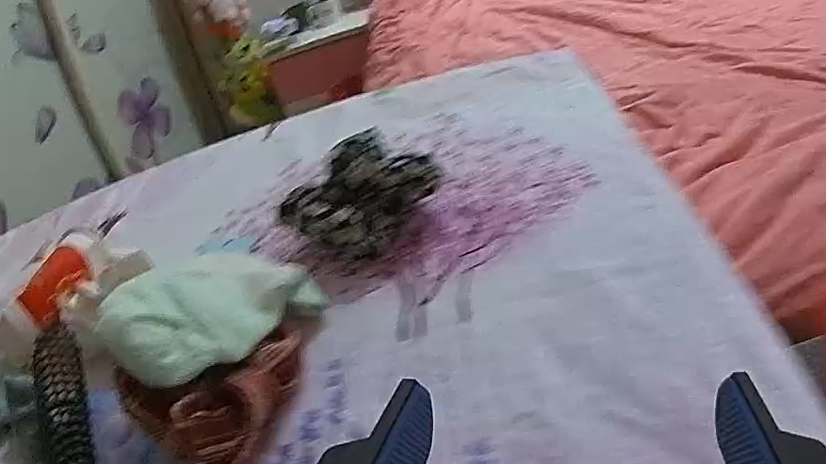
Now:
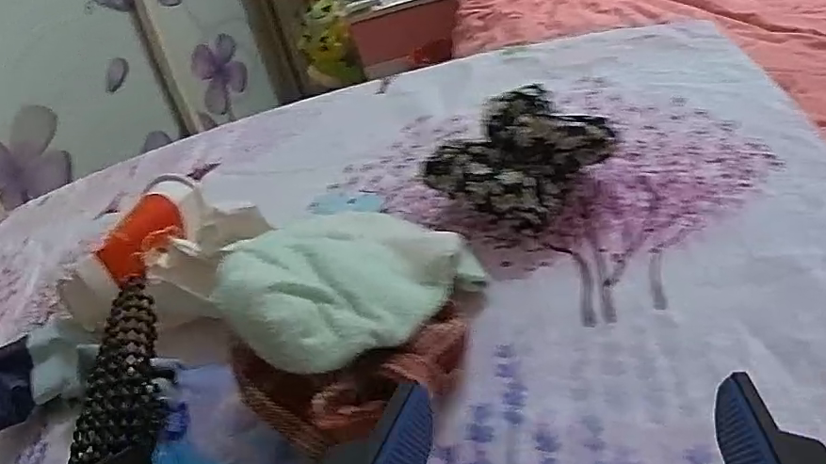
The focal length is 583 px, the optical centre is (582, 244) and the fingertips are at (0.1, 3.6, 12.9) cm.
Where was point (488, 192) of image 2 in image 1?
[321, 230]
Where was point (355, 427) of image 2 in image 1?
[204, 427]
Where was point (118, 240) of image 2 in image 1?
[34, 286]
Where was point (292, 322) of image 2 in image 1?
[152, 345]
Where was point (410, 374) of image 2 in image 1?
[252, 384]
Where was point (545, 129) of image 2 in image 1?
[371, 170]
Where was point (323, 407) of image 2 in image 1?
[179, 413]
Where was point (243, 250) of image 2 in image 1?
[122, 290]
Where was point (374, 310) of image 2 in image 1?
[219, 333]
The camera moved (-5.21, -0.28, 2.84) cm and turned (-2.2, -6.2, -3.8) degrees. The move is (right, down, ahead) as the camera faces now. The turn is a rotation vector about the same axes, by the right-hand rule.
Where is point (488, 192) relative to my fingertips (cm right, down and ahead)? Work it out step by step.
In image 1: (321, 230)
Lens distortion: too large to triangulate
Estimated depth ~ 24.1 cm
Right of the camera = (x - centre x) * depth / focal length = (488 - 582) * 24.1 / 583 = -3.9 cm
Down from the camera = (y - centre y) * depth / focal length = (192 - 244) * 24.1 / 583 = -2.1 cm
Offset = (right, down, depth) - fingertips = (-3.9, -2.1, 24.1) - (0.1, 3.6, 12.9) = (-4.0, -5.7, 11.2) cm
Is that point where the fingertips would close? no
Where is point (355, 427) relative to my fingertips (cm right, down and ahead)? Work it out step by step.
In image 1: (204, 427)
Lens distortion: too large to triangulate
Estimated depth ~ 15.1 cm
Right of the camera ~ -6.5 cm
Down from the camera ~ 5.2 cm
Offset = (right, down, depth) - fingertips = (-6.5, 5.2, 15.1) - (0.1, 3.6, 12.9) = (-6.6, 1.6, 2.2) cm
Is that point where the fingertips would close? no
